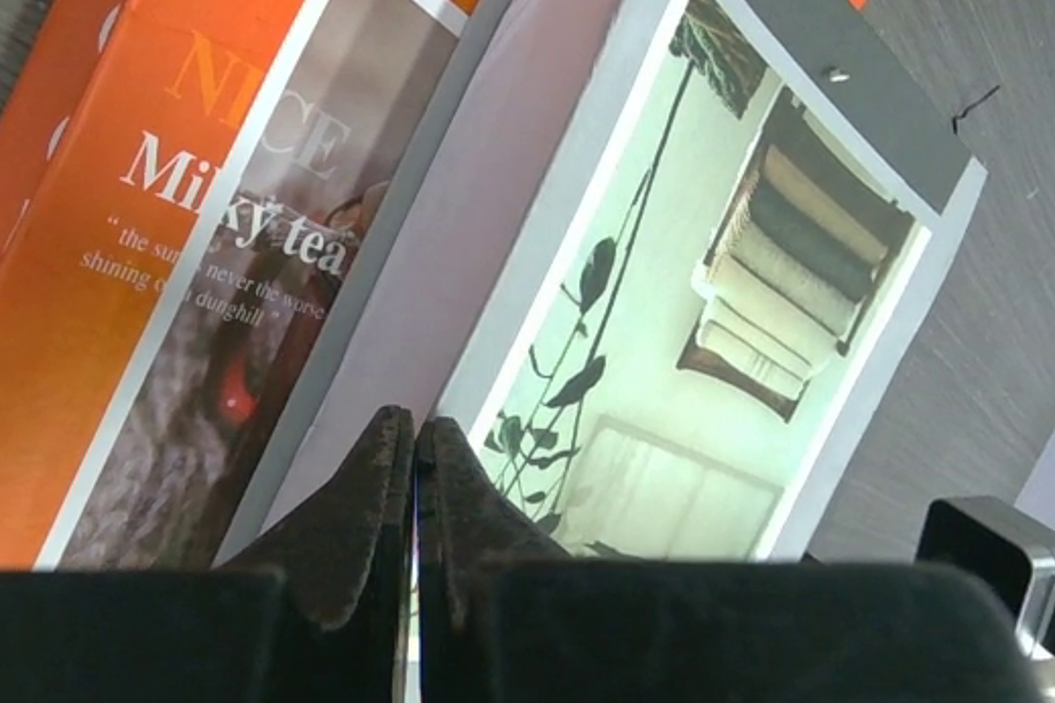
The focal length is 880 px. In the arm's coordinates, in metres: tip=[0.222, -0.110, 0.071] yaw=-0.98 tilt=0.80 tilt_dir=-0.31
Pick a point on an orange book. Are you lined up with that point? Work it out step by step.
Orange book: at (173, 171)
Spot straight below the gripper: (299, 352)
Gap right in the picture: about -0.022 m
Gap up in the picture: about 0.041 m
Picture right, in the arm's axes = (cos(yaw), sin(yaw)) = (cos(-0.98), sin(-0.98)) = (0.557, -0.830)
Picture up, in the arm's axes = (-sin(yaw), cos(yaw)) = (0.830, 0.557)
Move = gap right * picture right + gap up * picture up = -0.022 * (0.557, -0.830) + 0.041 * (0.830, 0.557) = (0.022, 0.041) m
Target = tip + move = (0.222, -0.110) + (0.022, 0.041) = (0.244, -0.069) m
Length of the move = sqrt(0.022^2 + 0.041^2) = 0.047 m
Lined up (within 0.02 m)? 0.047 >= 0.02, so no
